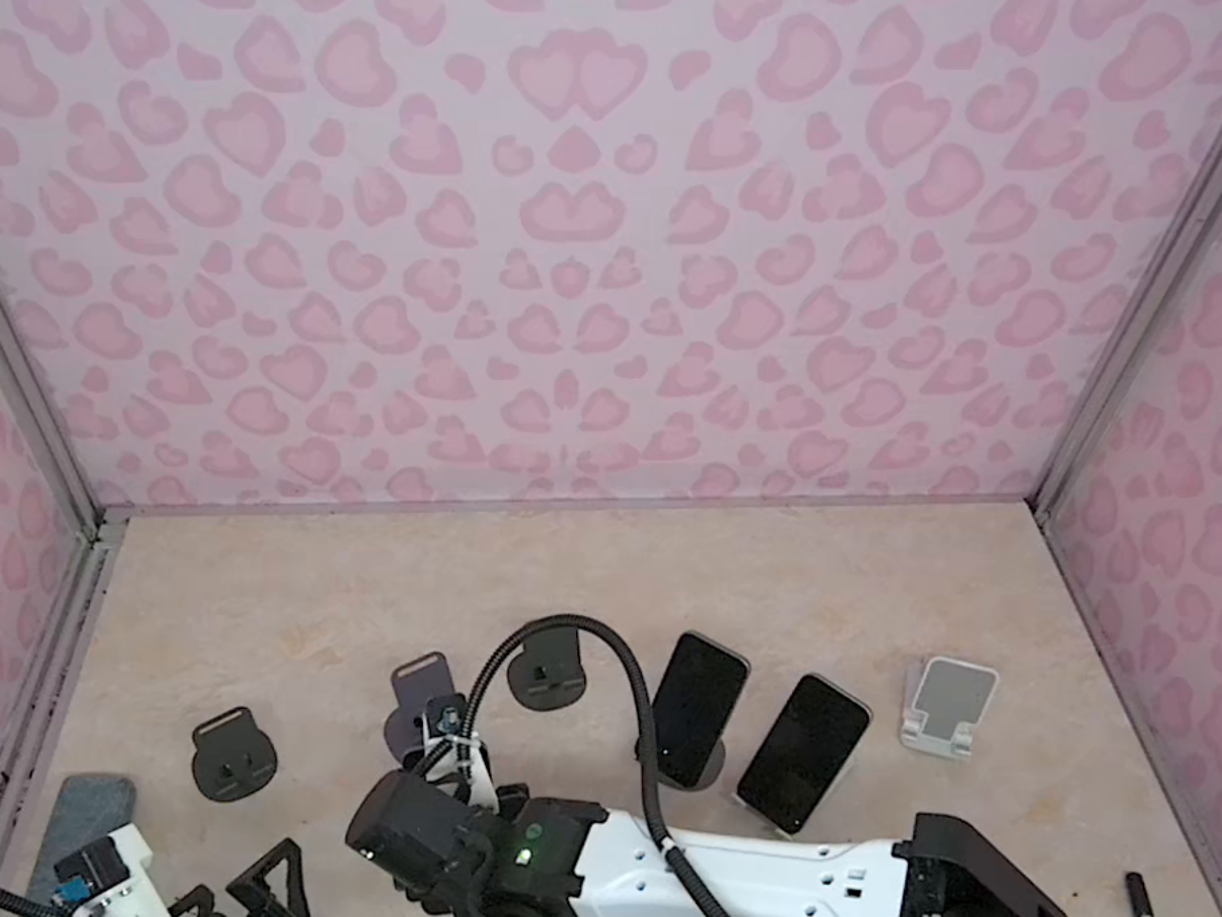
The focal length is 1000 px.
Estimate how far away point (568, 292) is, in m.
1.043
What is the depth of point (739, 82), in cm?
89.3
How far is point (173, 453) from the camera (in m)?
1.193
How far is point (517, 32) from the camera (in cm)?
85.7
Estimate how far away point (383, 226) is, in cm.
98.5
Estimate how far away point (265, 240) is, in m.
0.995
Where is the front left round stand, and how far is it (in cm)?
(231, 760), 96.1 cm
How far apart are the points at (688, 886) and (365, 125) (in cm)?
73.1
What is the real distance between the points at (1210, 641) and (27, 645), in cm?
125.6
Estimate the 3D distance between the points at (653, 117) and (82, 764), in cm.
83.0
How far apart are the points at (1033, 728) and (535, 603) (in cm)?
53.8
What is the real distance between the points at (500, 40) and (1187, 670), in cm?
91.5
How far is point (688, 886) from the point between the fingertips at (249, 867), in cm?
34.9
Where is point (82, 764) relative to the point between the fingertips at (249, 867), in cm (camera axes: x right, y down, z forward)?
-24.0, -2.8, 27.7
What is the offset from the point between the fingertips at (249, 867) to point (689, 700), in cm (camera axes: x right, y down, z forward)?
35.4, -10.1, 19.6
